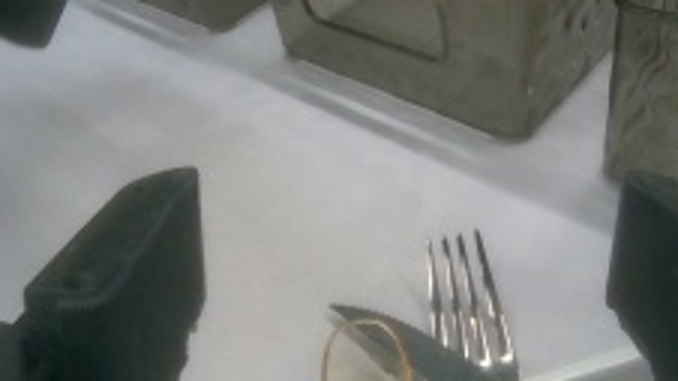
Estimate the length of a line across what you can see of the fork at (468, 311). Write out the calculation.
Actual size: about 2.4 cm
Opposite edges: (431, 322), (500, 302)
Apparent size = sqrt((500 - 431)^2 + (322 - 302)^2) = 72 px
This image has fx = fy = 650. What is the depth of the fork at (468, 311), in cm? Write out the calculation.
Distance from the camera = focal length * actual size / apparent size = 650 * 2.4 / 72 = 21.7 cm
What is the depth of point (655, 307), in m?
0.091
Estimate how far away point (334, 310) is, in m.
0.225
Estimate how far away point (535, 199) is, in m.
0.250
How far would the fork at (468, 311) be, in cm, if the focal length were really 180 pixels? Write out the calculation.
Distance from the camera = focal length * actual size / apparent size = 180 * 2.4 / 72 = 6.0 cm
